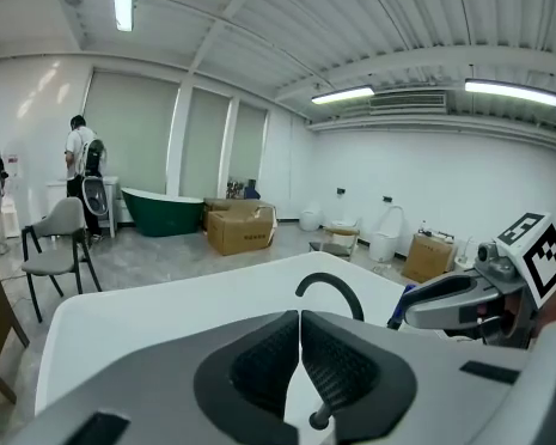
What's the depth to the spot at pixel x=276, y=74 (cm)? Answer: Estimated at 270.2 cm.
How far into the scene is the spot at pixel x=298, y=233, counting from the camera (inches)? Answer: About 150.8 in.
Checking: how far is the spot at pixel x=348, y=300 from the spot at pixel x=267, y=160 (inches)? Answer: I'd say 156.3 in.
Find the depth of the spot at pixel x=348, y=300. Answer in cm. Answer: 36.3 cm from the camera.
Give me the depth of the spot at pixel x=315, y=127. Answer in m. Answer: The depth is 4.037 m.
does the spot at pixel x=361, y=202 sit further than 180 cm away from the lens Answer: yes
